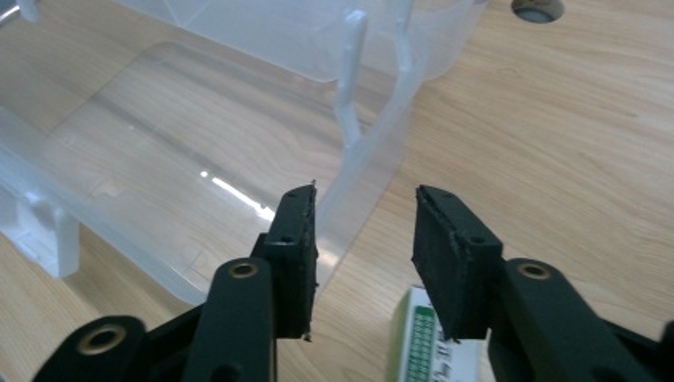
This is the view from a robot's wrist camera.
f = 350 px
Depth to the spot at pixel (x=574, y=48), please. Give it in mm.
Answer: 317 millimetres or so.
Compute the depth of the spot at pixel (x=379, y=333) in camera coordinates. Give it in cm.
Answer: About 21.7 centimetres.
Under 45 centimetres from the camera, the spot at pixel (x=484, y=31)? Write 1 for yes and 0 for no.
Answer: 1
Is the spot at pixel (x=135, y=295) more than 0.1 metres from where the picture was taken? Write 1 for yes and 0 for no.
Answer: 1
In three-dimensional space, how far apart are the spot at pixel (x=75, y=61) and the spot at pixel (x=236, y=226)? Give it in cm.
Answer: Somewhere around 29.5 centimetres.
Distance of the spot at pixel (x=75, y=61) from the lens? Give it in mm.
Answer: 378 millimetres, roughly.
